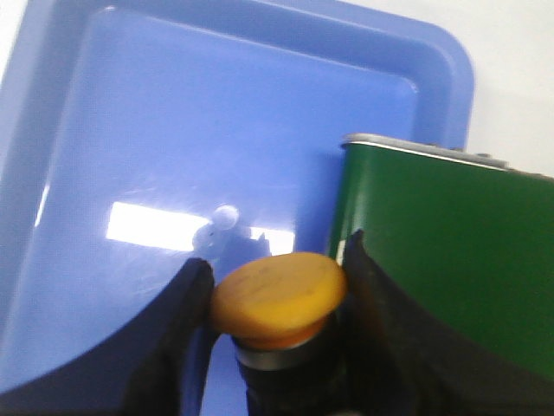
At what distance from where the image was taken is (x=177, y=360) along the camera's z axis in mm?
81

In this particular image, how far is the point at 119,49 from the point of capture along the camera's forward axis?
0.870ft

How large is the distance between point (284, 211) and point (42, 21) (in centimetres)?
17.2

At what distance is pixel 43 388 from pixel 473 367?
0.216 ft

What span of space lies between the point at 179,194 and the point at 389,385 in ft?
0.655

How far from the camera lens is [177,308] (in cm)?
9.2

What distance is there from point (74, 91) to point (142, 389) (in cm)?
23.7

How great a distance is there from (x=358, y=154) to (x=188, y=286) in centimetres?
13.0

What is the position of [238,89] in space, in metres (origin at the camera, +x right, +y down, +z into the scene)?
(-0.025, -0.063, 0.271)

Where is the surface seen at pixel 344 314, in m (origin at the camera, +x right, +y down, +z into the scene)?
(0.018, 0.035, 0.117)

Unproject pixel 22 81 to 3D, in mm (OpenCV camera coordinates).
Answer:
(-137, -57, 229)

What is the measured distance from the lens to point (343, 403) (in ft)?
0.368

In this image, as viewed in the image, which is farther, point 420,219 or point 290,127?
point 290,127

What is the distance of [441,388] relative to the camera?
6.2 centimetres

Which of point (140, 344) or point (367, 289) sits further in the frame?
point (367, 289)

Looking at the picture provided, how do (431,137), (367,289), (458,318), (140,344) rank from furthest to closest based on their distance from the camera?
1. (431,137)
2. (458,318)
3. (367,289)
4. (140,344)

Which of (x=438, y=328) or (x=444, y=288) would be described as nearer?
(x=438, y=328)

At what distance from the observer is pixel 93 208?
0.830ft

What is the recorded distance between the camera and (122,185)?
257mm

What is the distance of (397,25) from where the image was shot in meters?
0.257

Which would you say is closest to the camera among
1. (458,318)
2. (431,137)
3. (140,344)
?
(140,344)

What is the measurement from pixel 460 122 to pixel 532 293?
0.340ft

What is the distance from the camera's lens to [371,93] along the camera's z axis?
0.921 feet
